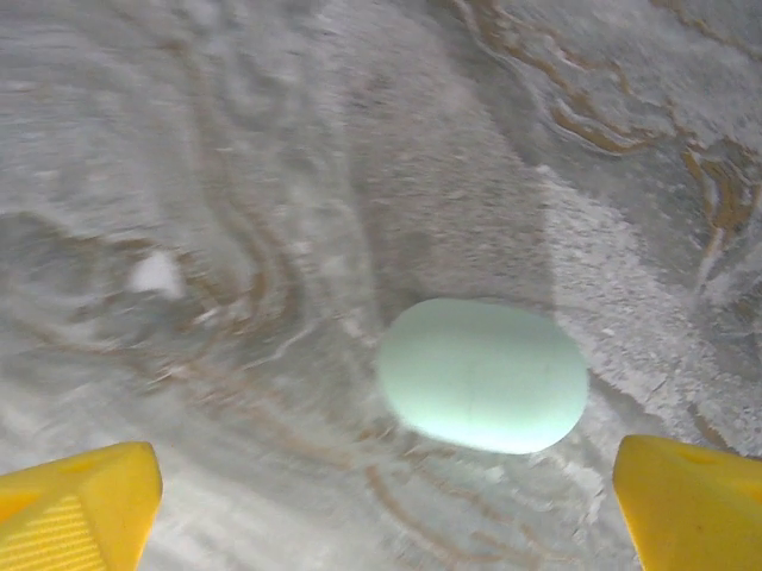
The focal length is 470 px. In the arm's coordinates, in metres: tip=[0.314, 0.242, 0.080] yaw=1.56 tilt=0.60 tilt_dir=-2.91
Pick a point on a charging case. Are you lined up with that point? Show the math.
Charging case: pixel (482, 375)
Spot straight below the gripper: (410, 428)
Offset right in the image ≈ 0.021 m
Offset up in the image ≈ 0.014 m
Image right, in the arm's axes = (cos(yaw), sin(yaw)) = (cos(1.56), sin(1.56)) = (0.011, 1.000)
Image up, in the arm's axes = (-sin(yaw), cos(yaw)) = (-1.000, 0.011)
Move = offset right × image right + offset up × image up = 0.021 × (0.011, 1.000) + 0.014 × (-1.000, 0.011) = (-0.014, 0.021) m
New position = tip + move = (0.314, 0.242) + (-0.014, 0.021) = (0.300, 0.263) m
Distance to move = √((-0.014)² + 0.021²) = 0.025 m
Lined up (within 0.02 m)? 0.025 ≥ 0.02, so no
